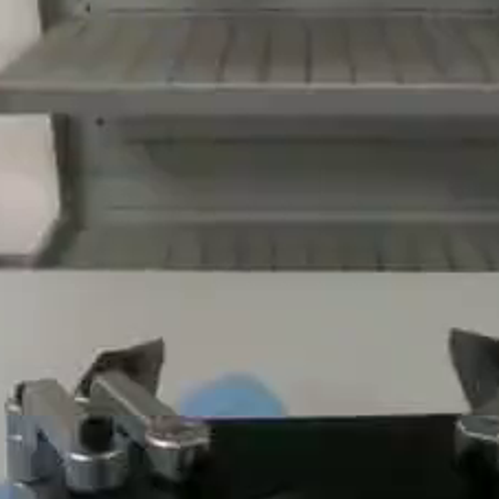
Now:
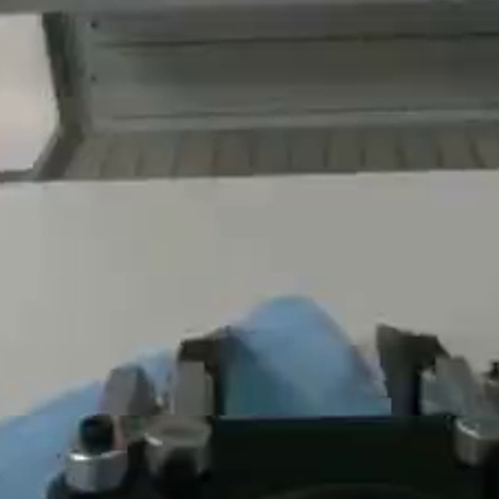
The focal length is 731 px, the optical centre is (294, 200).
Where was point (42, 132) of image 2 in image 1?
[45, 219]
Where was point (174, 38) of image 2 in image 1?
[173, 137]
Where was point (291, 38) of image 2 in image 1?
[281, 141]
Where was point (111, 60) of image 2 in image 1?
[112, 156]
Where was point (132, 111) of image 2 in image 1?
[131, 202]
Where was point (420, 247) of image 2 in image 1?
[342, 332]
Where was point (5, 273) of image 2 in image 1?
[11, 342]
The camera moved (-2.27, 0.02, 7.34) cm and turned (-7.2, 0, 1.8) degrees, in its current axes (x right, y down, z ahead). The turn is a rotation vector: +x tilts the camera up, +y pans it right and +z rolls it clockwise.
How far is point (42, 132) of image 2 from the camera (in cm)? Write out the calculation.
Match in image 1: (45, 219)
Lens distortion: small
Without the rotation = (45, 219) rotated by (7.2, 0, -1.8) degrees = (43, 135)
Parallax in y = 135 - 132 = 3 px, too small to triangulate
Depth: about 116.8 cm
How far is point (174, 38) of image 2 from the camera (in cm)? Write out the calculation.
Match in image 1: (173, 137)
Lens distortion: small
Without the rotation = (173, 137) rotated by (7.2, 0, -1.8) degrees = (167, 47)
Parallax in y = 47 - 38 = 9 px, too small to triangulate
Depth: about 118.0 cm
